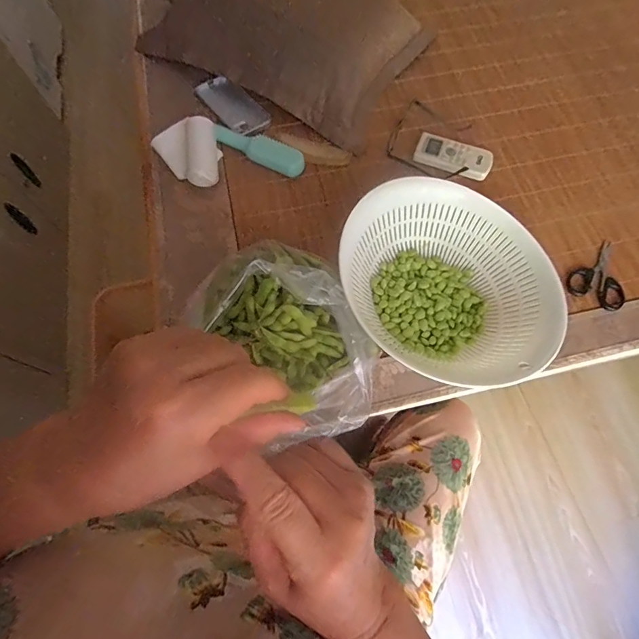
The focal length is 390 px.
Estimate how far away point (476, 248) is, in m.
0.462
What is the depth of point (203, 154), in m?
0.597
